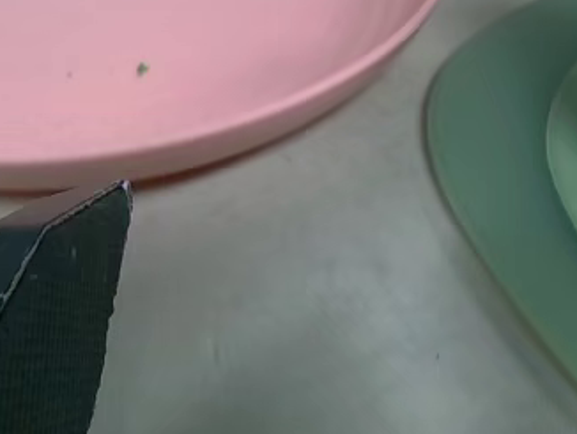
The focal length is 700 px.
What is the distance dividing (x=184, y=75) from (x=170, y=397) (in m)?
0.09

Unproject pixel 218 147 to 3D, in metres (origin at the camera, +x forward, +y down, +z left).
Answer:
(0.150, -0.015, 0.015)

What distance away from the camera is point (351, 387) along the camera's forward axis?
4.96 inches

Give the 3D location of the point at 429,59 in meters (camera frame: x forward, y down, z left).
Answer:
(0.182, -0.042, -0.037)

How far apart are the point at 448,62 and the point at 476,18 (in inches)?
1.00

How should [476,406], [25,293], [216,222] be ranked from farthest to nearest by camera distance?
[216,222]
[476,406]
[25,293]

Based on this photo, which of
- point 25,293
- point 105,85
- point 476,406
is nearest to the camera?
point 25,293

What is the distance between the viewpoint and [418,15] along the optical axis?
16.3 cm

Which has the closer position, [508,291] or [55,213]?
[55,213]

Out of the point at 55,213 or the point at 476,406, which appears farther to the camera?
the point at 476,406

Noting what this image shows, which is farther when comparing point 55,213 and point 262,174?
point 262,174

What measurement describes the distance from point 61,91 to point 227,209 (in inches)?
2.22

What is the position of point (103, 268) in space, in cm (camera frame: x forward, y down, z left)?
(9.4, 0.7, 2.4)

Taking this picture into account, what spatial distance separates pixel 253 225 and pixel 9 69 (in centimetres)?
7.9

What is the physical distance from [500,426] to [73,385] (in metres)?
0.07

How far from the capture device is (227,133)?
147mm

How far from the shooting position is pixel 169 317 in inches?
5.25

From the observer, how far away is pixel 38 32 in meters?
0.19

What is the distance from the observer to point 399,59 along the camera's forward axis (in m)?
0.18

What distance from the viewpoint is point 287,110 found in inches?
5.90

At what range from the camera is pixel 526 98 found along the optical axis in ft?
0.56

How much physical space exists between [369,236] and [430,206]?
1.6cm

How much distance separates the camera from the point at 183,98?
171mm
